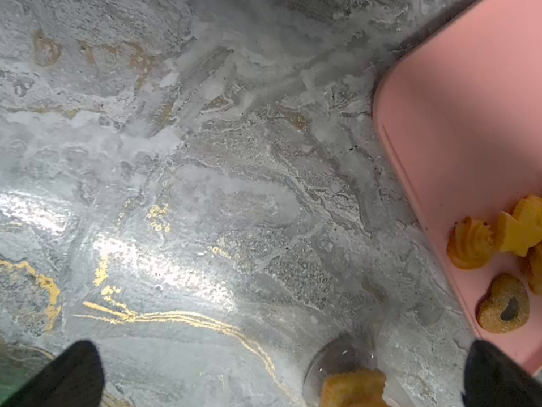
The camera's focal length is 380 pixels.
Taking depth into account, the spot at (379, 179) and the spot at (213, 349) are 0.15 m apart.
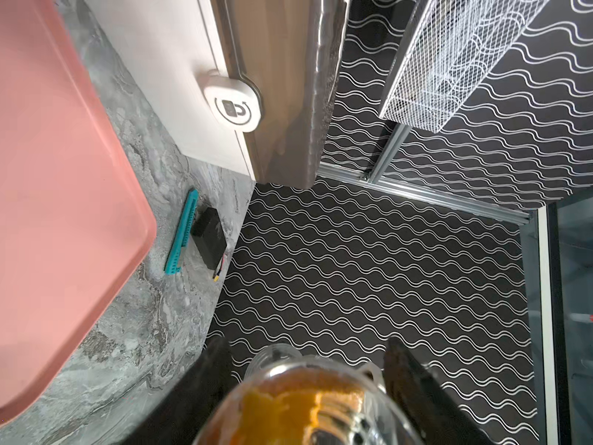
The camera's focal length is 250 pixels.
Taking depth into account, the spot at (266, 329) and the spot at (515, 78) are 0.82 m apart.
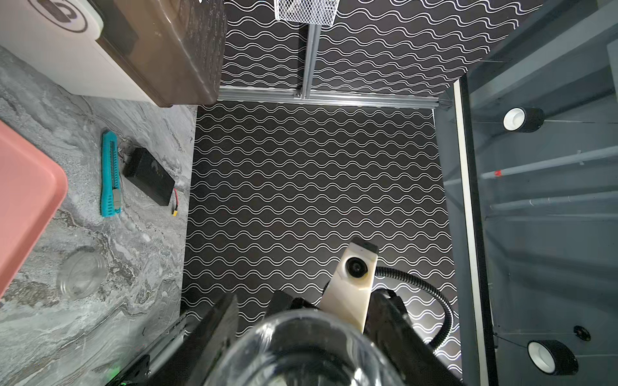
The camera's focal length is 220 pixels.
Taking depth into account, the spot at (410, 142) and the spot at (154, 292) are 0.96 m apart.
